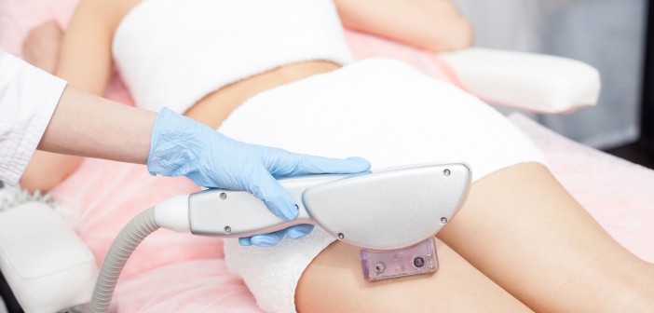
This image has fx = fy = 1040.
Q: Judging from the image, how far is the ipl device handpiece @ (336, 208) from the blue latex glove @ (237, 168)?
A: 10.3 centimeters
Q: is the blue latex glove thinner than 20 centimeters across
(Y/N)
A: Y
Q: How far is the ipl device handpiece @ (336, 208) from me, looking through this camera?
A: 89.9 centimeters
Q: Okay, and how long is the ipl device handpiece @ (336, 208)?
A: 26.7 centimeters
Q: Quick one: depth of the blue latex glove?
A: 93.6 centimeters
